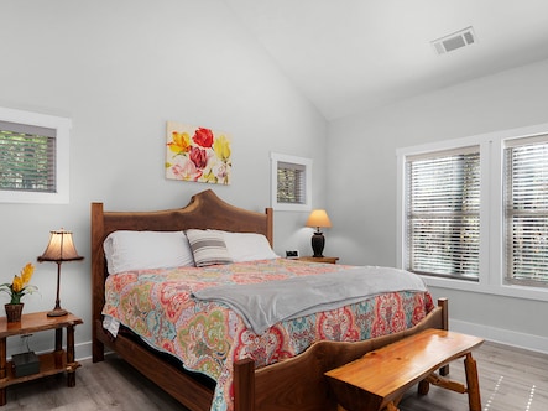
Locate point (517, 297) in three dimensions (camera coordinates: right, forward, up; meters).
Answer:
(2.28, 3.64, -0.87)

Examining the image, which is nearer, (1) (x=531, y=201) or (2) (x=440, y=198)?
(1) (x=531, y=201)

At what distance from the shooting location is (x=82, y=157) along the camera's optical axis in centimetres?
337

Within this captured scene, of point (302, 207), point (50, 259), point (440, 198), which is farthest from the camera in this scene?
point (302, 207)

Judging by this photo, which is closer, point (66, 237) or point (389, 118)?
point (66, 237)

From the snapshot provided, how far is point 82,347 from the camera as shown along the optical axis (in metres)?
3.30

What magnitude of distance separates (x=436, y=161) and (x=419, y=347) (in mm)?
2737

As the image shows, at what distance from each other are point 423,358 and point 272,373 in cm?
87

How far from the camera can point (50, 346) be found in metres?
3.18

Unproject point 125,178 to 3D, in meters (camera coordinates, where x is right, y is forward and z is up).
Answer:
(-1.36, 3.63, 0.24)

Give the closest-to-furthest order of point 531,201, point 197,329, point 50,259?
point 197,329 < point 50,259 < point 531,201

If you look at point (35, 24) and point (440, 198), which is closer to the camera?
point (35, 24)

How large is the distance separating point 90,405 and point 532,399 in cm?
284

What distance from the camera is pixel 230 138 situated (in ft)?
14.5

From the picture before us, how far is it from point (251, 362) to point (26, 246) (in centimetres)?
238

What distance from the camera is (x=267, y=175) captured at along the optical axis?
4.80 meters

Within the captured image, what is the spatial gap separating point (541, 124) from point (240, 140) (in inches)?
116

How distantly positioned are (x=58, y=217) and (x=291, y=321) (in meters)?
2.33

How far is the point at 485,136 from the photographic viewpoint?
3897mm

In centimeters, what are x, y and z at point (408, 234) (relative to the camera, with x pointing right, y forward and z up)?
(159, 463, -35)

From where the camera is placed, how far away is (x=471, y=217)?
4.09 metres

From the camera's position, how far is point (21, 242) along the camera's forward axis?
305 centimetres

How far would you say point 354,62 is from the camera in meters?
4.42
